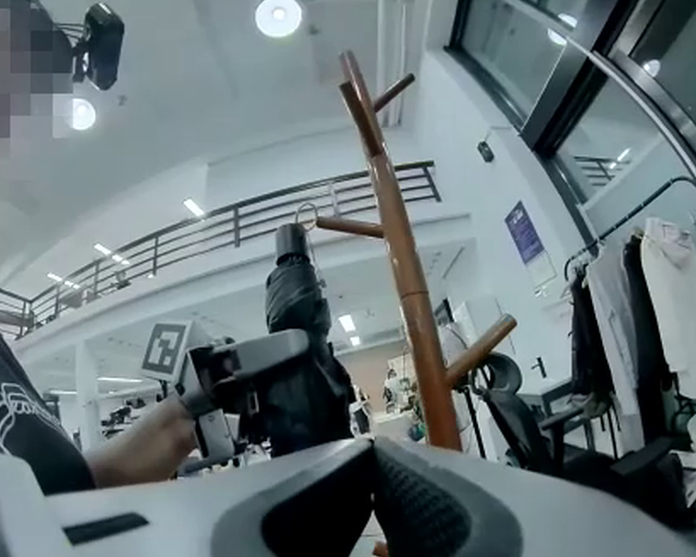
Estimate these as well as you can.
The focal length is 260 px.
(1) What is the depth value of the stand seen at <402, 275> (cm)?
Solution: Its depth is about 25.5 centimetres.
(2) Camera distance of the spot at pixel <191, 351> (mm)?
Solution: The spot at pixel <191, 351> sits about 212 millimetres away.
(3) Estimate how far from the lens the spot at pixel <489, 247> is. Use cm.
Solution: 230.5 centimetres.
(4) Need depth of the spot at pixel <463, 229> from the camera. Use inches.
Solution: Somewhere near 102.7 inches.
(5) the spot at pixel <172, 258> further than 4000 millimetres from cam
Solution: No.
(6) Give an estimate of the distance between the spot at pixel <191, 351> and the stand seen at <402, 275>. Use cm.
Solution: Approximately 21.3 centimetres.
